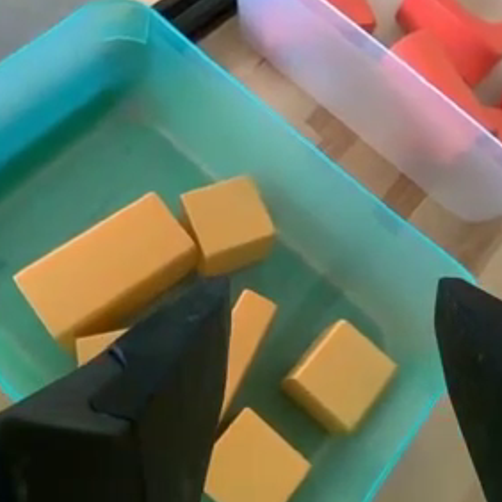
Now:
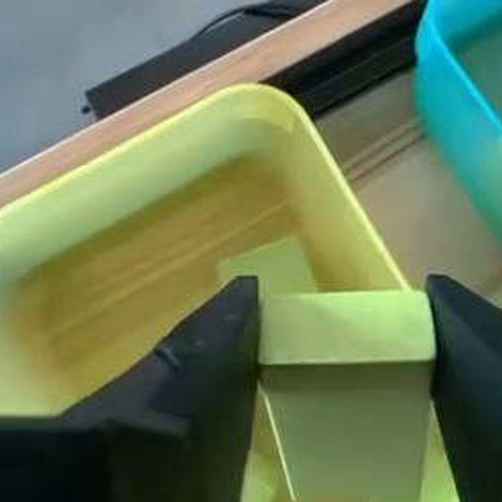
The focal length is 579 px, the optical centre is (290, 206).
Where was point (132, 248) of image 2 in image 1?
out of view
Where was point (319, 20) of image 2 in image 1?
out of view
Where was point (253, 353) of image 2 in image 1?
on the gripper
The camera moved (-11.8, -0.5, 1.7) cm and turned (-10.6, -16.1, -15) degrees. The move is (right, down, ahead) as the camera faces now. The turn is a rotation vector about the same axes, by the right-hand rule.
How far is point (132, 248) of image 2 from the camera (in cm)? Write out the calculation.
In image 1: out of view, so can't triangulate
Estimated depth: about 22.5 cm
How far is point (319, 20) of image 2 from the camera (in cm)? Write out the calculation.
In image 1: out of view, so can't triangulate
Estimated depth: about 23.8 cm
